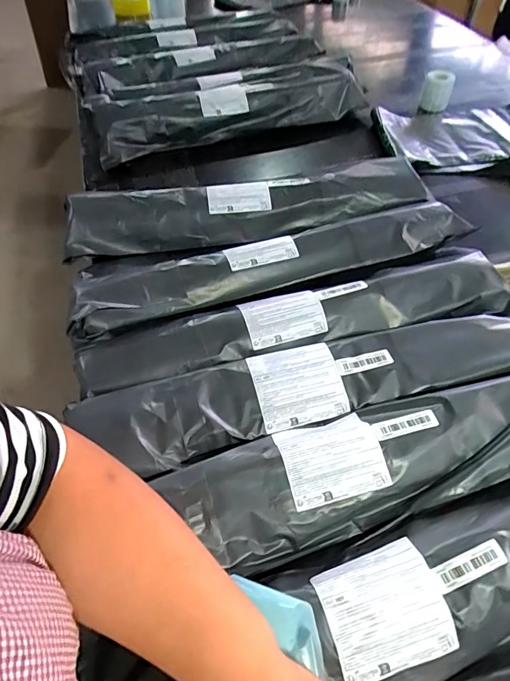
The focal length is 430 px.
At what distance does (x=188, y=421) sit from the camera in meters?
0.464

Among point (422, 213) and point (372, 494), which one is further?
point (422, 213)

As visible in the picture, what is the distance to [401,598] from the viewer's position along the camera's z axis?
0.361 m

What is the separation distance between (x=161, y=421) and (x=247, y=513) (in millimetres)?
133

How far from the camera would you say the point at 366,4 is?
1605 mm

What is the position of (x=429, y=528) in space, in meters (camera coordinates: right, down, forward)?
(0.167, 0.180, 0.413)

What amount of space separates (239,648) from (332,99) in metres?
0.980

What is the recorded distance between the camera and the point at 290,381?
1.626 ft

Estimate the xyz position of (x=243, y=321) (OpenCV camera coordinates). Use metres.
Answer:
(-0.015, -0.023, 0.539)

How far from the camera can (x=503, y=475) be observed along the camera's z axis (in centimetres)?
43.0

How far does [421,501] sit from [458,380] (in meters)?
0.156

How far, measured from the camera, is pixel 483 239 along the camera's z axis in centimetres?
78.4

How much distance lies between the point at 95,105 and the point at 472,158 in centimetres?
75.8

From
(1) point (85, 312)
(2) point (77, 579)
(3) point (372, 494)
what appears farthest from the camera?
(1) point (85, 312)

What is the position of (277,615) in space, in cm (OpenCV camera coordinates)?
(1.8, 21.6, 34.0)

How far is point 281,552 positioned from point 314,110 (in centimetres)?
87.4

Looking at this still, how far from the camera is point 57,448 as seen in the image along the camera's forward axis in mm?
312

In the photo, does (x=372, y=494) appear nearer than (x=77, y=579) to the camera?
No

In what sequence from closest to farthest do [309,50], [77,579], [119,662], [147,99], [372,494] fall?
[77,579] → [119,662] → [372,494] → [147,99] → [309,50]

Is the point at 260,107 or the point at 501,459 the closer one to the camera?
the point at 501,459

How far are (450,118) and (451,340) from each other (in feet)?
2.380

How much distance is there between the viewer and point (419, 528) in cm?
41.6

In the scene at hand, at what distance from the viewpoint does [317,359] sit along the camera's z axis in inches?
20.04
